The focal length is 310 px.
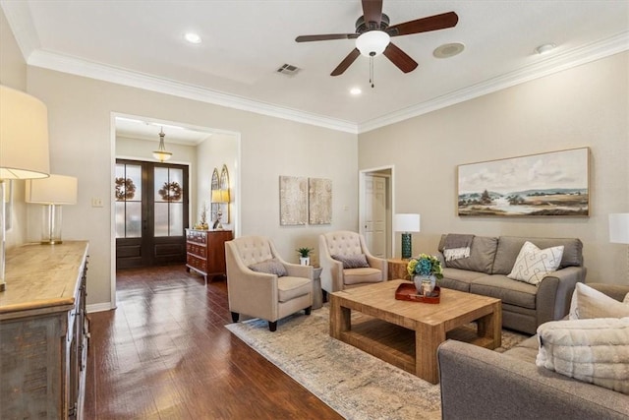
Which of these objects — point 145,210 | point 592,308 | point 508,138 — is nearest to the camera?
point 592,308

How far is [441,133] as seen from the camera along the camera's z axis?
4.84 meters

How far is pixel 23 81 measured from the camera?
10.9 feet

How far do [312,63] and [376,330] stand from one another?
122 inches

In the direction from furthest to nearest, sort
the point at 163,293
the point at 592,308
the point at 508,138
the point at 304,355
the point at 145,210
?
the point at 145,210
the point at 163,293
the point at 508,138
the point at 304,355
the point at 592,308

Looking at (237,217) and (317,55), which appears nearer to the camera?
(317,55)

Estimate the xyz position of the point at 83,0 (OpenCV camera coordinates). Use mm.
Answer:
(-1952, -1766, 2607)

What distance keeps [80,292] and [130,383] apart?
82 centimetres

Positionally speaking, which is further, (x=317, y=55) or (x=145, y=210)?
(x=145, y=210)

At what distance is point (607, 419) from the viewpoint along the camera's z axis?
0.90 meters

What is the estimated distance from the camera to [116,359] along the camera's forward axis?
2.61m

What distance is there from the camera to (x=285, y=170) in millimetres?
5438

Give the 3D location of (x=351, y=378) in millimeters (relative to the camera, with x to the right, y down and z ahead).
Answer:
(273, 1247, 2293)

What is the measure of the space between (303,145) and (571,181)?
153 inches

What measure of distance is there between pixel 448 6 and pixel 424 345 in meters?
2.81

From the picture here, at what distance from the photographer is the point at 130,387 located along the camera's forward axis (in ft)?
7.24

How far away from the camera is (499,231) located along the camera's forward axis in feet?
13.6

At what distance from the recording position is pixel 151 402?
6.66ft

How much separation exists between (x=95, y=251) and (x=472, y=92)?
543 centimetres

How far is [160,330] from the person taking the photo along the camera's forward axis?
3.26 meters

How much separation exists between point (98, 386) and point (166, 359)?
0.50 metres

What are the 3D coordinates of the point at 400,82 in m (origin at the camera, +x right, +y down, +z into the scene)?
(1.17, -1.74, 4.21)

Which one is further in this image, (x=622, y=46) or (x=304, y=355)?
(x=622, y=46)
